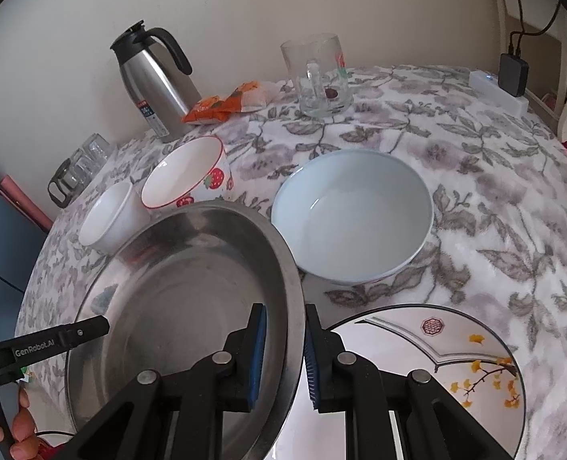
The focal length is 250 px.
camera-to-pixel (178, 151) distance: 0.292 m
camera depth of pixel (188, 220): 0.194 m
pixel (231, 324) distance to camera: 0.152 m
